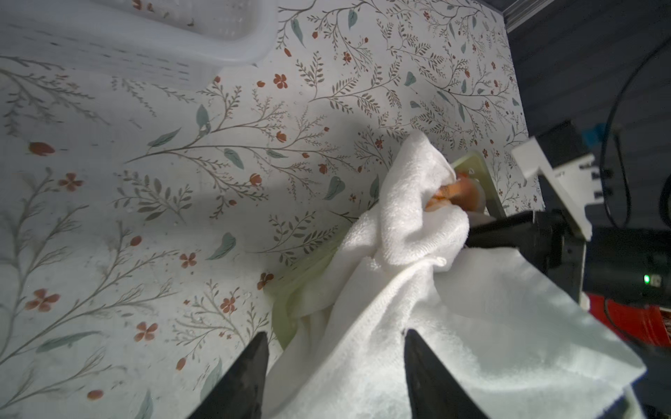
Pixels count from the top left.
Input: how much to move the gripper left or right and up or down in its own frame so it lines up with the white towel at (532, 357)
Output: In the gripper's own frame, pointing the fingers straight at the white towel at (532, 357) calls for a shift of 11.3 cm right and 4.3 cm down.
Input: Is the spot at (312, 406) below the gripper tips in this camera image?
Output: Yes.
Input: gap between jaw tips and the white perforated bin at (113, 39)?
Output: I estimate 16.3 cm.
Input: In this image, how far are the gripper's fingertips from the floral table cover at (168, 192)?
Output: About 18.4 cm from the floral table cover at (168, 192).
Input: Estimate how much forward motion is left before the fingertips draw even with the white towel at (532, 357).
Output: That'd be 2.2 cm.
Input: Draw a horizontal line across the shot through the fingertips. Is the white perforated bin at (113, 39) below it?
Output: No.
